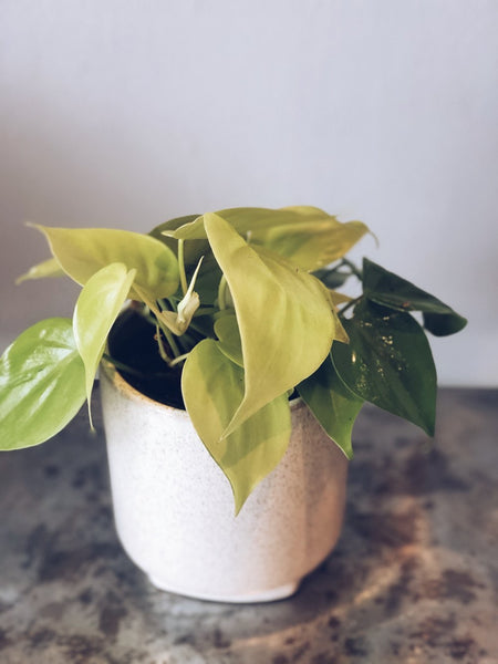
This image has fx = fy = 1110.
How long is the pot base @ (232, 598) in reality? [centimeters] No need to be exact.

Maybe 9 centimeters.

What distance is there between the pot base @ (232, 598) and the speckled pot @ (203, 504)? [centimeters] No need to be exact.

roughly 9 centimeters

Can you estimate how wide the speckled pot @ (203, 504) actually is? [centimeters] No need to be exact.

Probably around 13 centimeters.

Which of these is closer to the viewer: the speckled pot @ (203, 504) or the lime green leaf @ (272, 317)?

The lime green leaf is closer.

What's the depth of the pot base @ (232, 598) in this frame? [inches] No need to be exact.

Maybe 25 inches.

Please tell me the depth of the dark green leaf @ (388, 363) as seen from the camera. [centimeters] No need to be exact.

57 centimeters.

